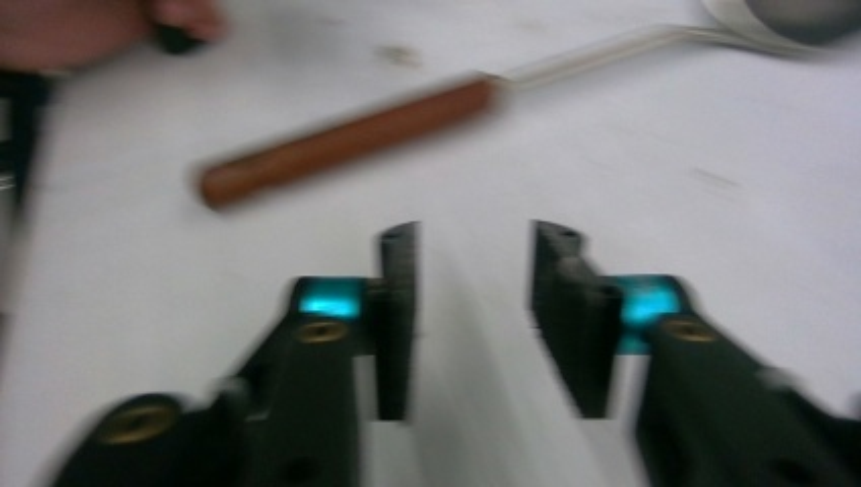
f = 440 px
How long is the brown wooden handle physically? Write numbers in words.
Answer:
twelve centimetres
